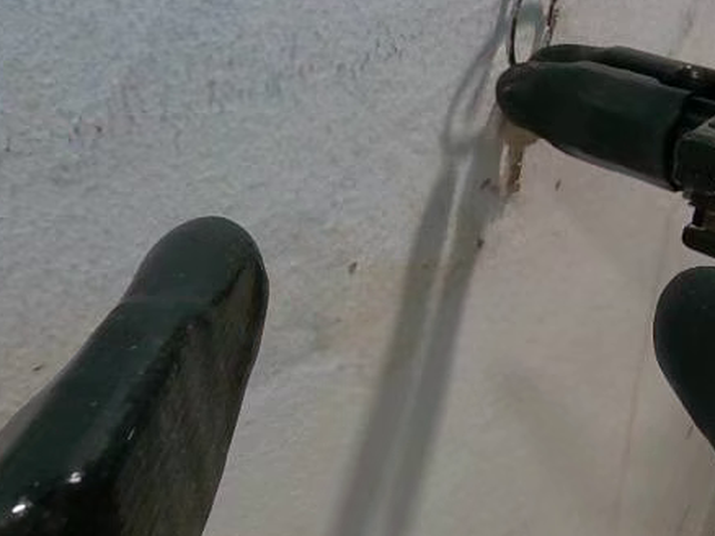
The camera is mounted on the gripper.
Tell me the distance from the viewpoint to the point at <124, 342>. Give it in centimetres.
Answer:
7.0
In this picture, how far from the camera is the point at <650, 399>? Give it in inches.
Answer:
18.8
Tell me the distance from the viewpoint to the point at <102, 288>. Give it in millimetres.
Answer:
167
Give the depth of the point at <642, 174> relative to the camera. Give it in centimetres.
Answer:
19.6
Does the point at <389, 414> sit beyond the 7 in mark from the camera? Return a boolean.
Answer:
true
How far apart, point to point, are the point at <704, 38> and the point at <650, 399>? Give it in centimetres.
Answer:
26.8
